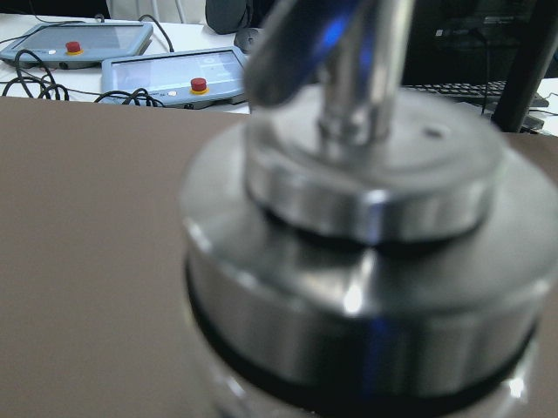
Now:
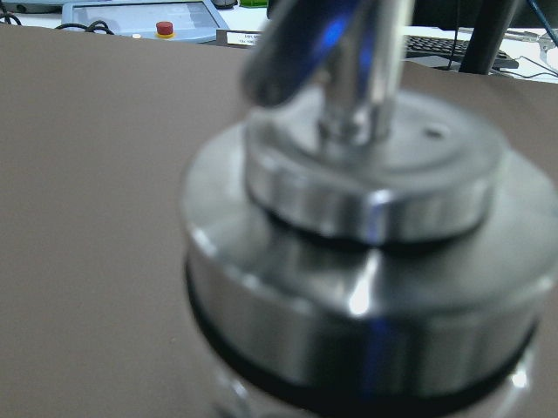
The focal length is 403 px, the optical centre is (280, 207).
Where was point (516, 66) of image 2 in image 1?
[546, 105]
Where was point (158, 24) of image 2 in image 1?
[192, 81]
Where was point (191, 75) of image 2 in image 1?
hidden
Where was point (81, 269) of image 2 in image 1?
[148, 379]
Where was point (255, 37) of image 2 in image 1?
hidden
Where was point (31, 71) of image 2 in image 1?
[84, 154]
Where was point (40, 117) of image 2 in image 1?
[97, 207]
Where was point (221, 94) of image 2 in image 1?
hidden
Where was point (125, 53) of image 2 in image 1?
[167, 128]
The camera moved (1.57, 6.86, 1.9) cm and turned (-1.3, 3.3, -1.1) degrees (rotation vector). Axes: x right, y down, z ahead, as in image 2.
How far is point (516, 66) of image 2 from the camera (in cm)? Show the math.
Same point in image 1: (546, 105)
Lens distortion: small
With the camera's turn undone = (546, 105) rotated by (1.3, -3.3, 1.1) degrees = (517, 104)
Parallax in y = 104 - 66 = 38 px
Pixels from centre = 104 - 207 = -103 px
Depth = (focal length · move down - pixels from centre · move ahead) / parallax = (403 · 6.86 - (-103) · 1.9) / 38 = (2764.58 - (-195.7)) / 38 = 2960.28 / 38 = 77.9 cm
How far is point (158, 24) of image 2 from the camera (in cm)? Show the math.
Same point in image 1: (192, 81)
Lens distortion: small
With the camera's turn undone = (192, 81) rotated by (1.3, -3.3, 1.1) degrees = (169, 67)
Parallax in y = 67 - 24 = 43 px
Pixels from centre = 67 - 207 = -140 px
Depth = (focal length · move down - pixels from centre · move ahead) / parallax = (403 · 6.86 - (-140) · 1.9) / 43 = (2764.58 - (-266)) / 43 = 3030.58 / 43 = 70.5 cm
